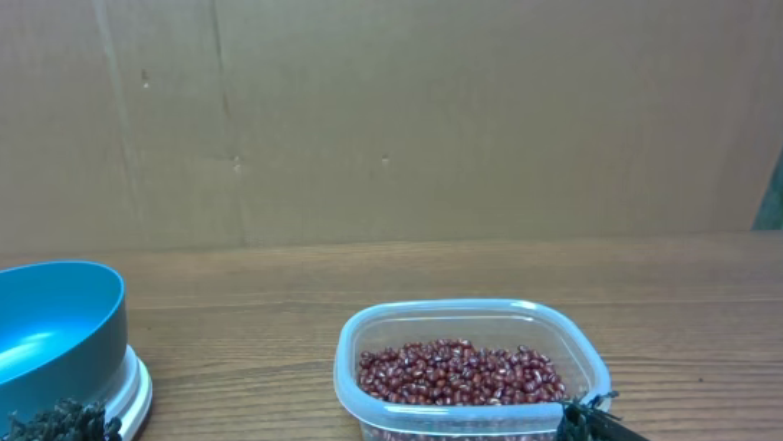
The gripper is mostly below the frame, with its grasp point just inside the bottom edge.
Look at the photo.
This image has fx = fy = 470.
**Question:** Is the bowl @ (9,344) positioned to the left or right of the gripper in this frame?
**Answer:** left

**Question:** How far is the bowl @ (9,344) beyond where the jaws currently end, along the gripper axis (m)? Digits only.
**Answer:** 0.234

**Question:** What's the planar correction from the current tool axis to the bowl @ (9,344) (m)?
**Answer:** left by 0.260, down by 0.146

